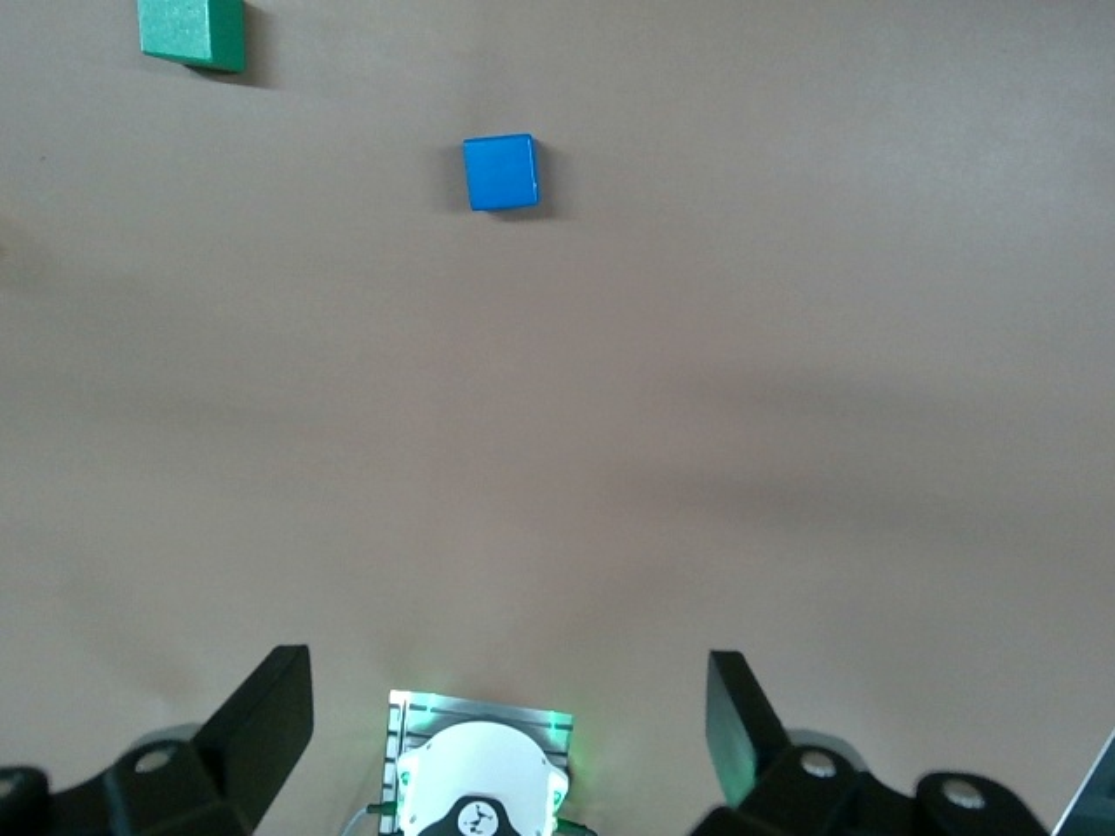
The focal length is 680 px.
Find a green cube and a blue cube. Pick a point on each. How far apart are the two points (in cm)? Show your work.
Green cube: pixel (195, 33), depth ≈ 45.5 cm
Blue cube: pixel (500, 169), depth ≈ 48.5 cm
Gap across the image ≈ 22.1 cm
Depth gap = 48.5 − 45.5 = 3.0 cm
Straight-line distance = √(gap across the image² + depth gap²) = √(22.1² + 3.0²) = 22.3 cm
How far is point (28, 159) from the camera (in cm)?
53.2
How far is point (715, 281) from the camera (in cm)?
56.0
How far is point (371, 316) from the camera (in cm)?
57.3
